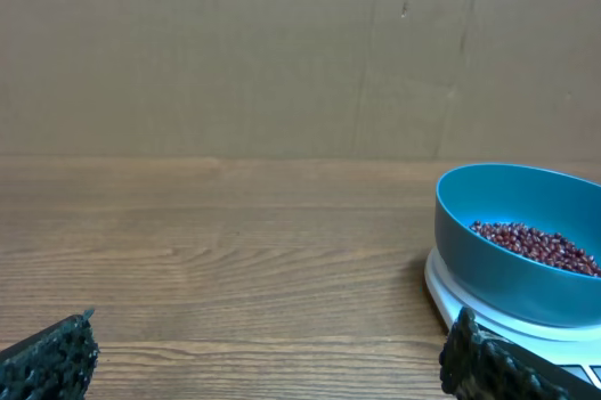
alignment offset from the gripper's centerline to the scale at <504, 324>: 0.169 meters to the right, 0.127 meters down
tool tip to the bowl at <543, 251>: 0.325 meters
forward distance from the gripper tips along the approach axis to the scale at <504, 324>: 0.137 meters
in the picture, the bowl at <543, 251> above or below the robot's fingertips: above
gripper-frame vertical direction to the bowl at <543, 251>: down
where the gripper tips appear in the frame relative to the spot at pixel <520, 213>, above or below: below
